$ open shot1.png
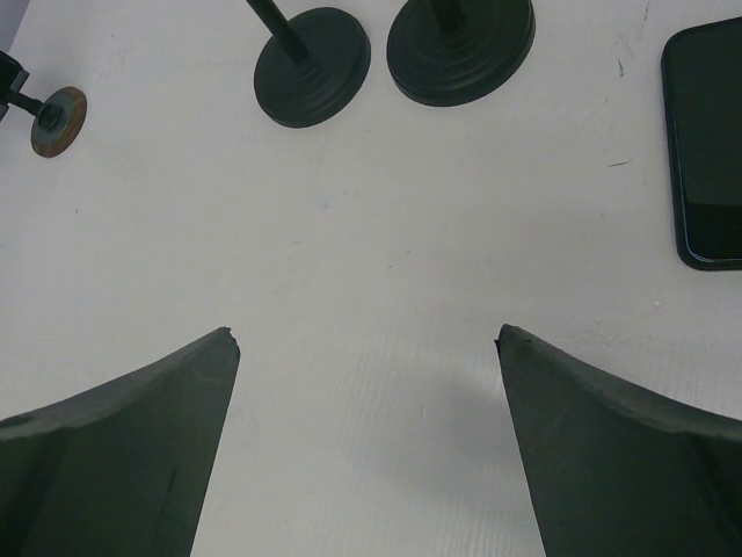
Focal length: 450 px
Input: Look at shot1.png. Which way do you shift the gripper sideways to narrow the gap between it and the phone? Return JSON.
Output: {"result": "right"}
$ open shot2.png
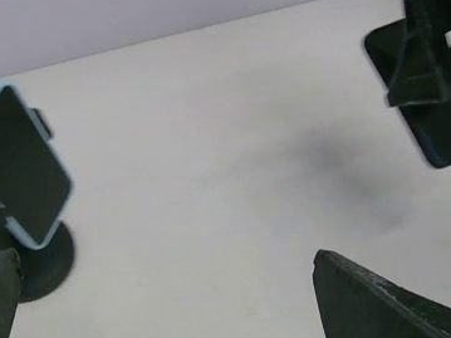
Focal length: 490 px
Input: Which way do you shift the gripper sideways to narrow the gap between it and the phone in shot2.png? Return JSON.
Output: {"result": "left"}
